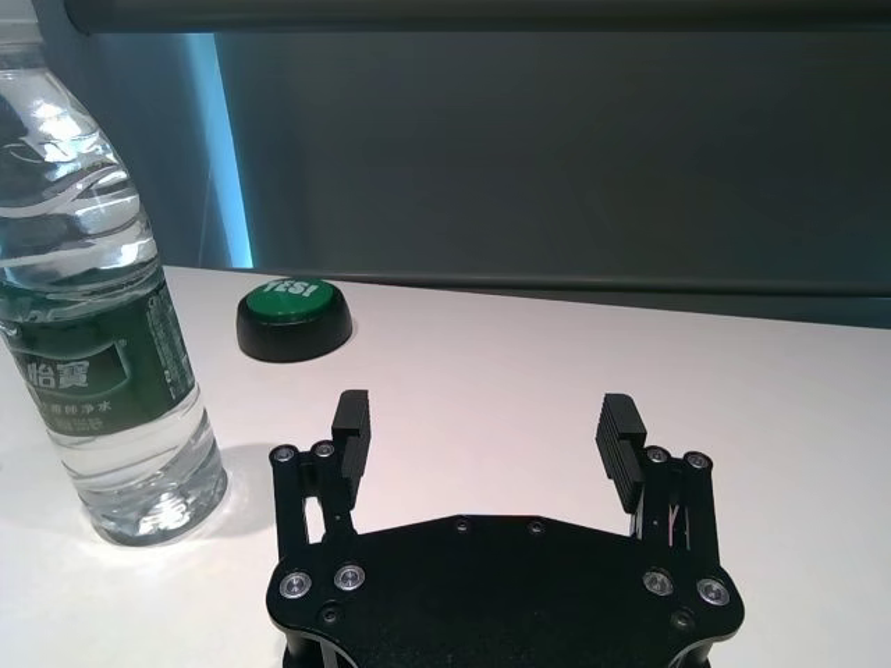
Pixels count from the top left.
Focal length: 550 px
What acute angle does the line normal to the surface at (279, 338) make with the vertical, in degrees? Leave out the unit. 74
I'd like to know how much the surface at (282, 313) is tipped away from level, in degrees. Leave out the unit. 13
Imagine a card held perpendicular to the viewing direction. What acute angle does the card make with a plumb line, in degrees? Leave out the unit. 31
